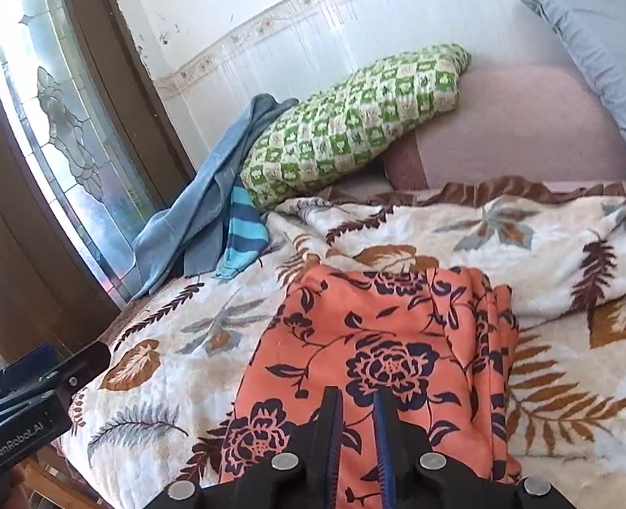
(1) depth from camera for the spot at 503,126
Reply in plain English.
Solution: The spot at 503,126 sits about 0.554 meters away.
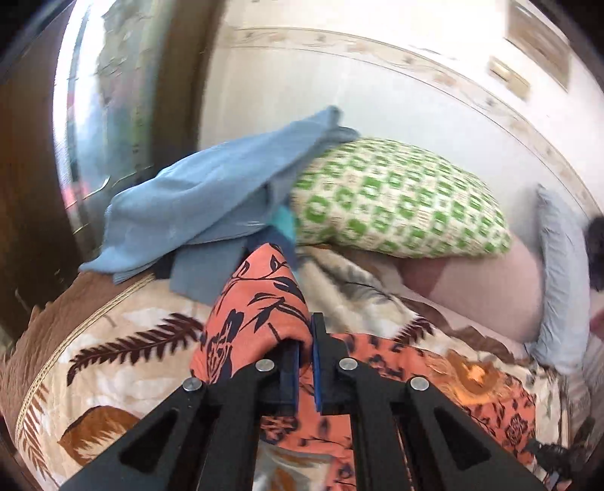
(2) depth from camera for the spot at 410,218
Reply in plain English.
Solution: The spot at 410,218 sits about 0.388 meters away.
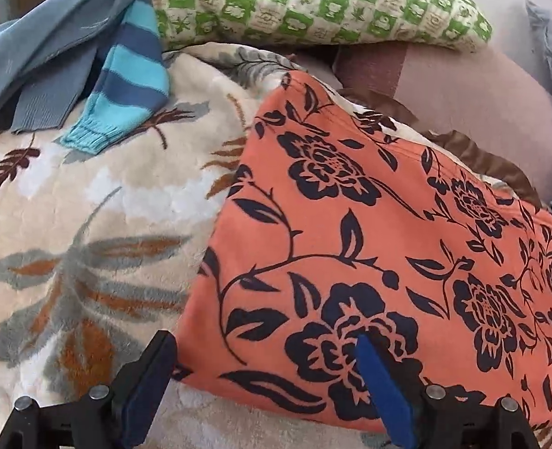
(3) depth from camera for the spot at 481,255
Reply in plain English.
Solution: The spot at 481,255 sits about 0.192 meters away.
